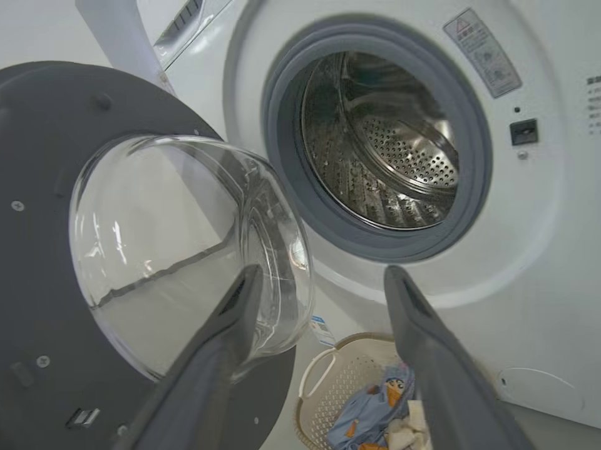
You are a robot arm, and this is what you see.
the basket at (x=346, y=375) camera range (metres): 0.572
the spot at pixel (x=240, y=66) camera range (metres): 0.419
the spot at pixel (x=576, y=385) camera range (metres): 0.357
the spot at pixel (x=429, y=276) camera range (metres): 0.435
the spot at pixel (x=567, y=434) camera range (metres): 0.405
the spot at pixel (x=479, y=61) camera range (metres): 0.252
